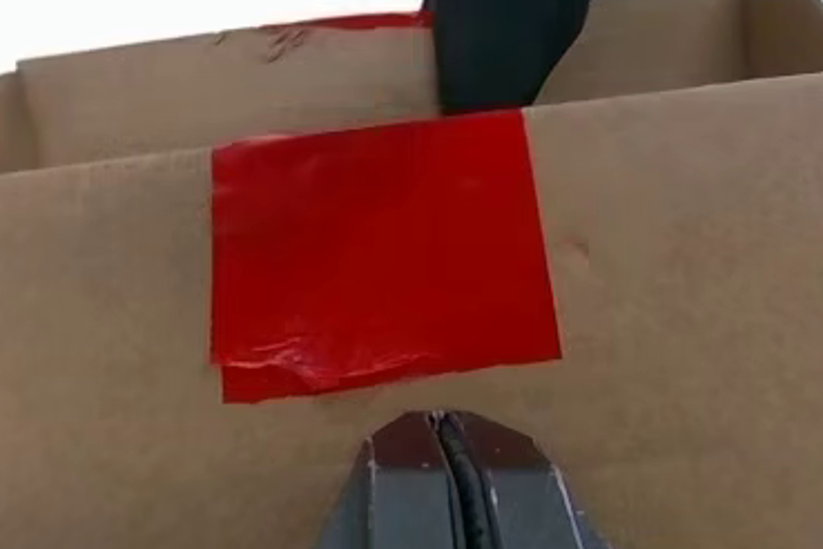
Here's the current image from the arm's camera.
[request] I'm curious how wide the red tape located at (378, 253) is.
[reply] 4.4 cm
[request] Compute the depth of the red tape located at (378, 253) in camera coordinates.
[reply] 11.7 cm
